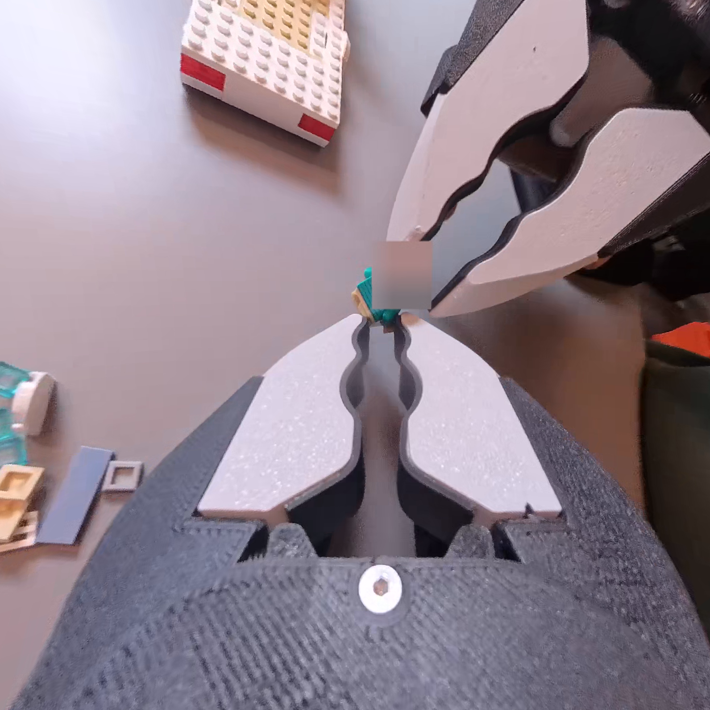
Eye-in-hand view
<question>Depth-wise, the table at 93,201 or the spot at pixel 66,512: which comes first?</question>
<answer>Between the table at 93,201 and the spot at pixel 66,512, the one closer to the camera is the spot at pixel 66,512.</answer>
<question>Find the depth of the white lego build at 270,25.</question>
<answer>The z-distance from the camera to the white lego build at 270,25 is 16.2cm.</answer>
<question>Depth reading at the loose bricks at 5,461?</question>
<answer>Measured from the camera, the loose bricks at 5,461 is 10.3cm away.</answer>
